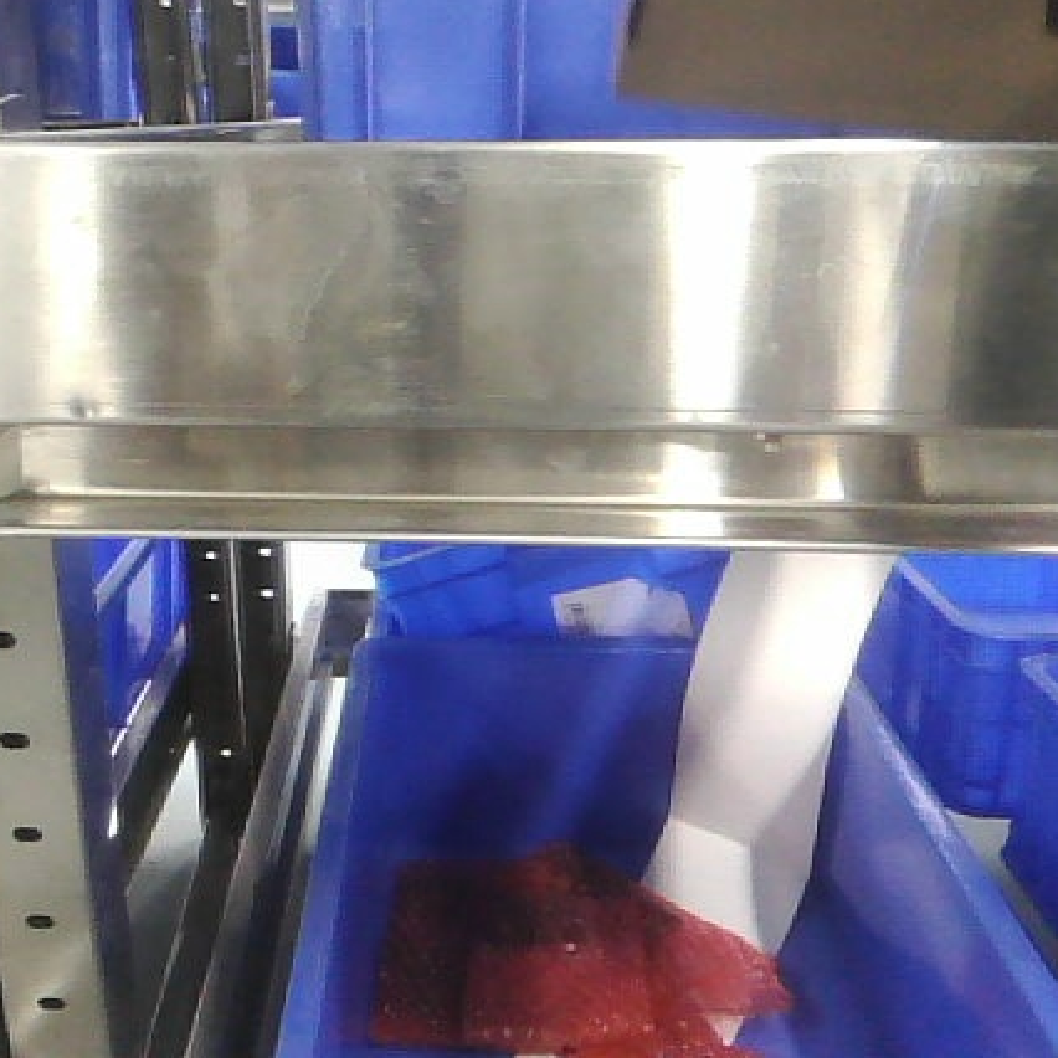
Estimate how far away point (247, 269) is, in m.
0.30
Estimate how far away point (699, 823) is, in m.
0.91
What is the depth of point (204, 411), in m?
0.30
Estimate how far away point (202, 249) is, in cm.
29.6
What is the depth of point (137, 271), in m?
0.30
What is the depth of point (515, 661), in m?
0.91
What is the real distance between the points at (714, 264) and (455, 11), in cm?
29.2
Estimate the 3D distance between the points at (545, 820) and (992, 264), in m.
0.73
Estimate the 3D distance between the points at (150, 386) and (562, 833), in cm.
72.3
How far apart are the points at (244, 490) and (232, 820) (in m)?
1.05
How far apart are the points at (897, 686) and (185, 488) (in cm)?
95.0
